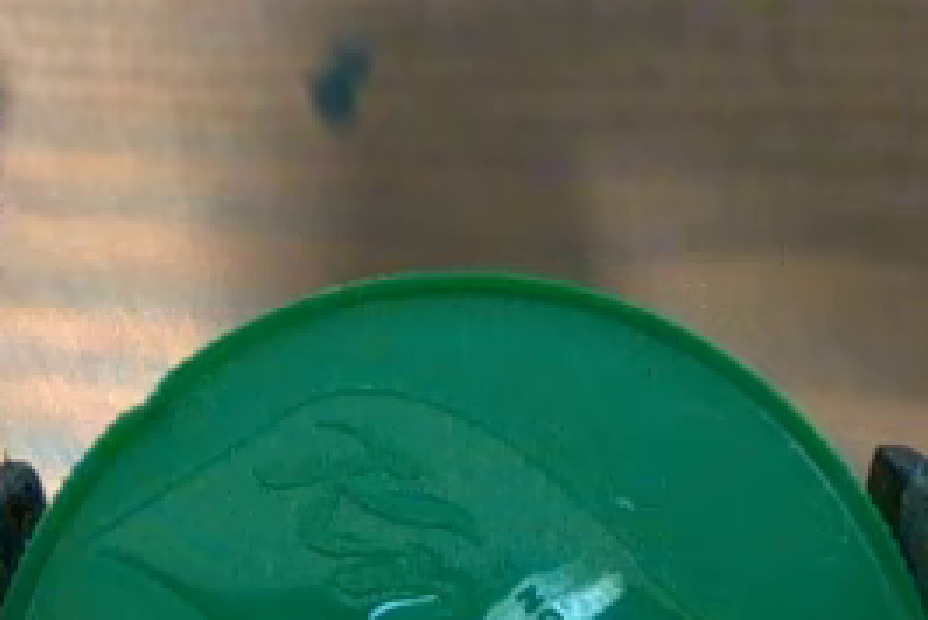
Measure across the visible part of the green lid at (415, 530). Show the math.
Real span ~ 5.9 cm
Edge pixels: (40, 530), (884, 530)
Span in pixels = 884 - 40 = 844 px
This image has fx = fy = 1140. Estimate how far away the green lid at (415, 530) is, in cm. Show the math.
Distance = focal length * real span / span in pixels = 1140 * 5.9 / 844 = 8.0 cm
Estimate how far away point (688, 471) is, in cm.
8.3
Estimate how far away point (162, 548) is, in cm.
7.9
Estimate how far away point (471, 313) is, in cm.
8.9
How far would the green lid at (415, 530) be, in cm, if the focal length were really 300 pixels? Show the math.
Distance = focal length * real span / span in pixels = 300 * 5.9 / 844 = 2.1 cm
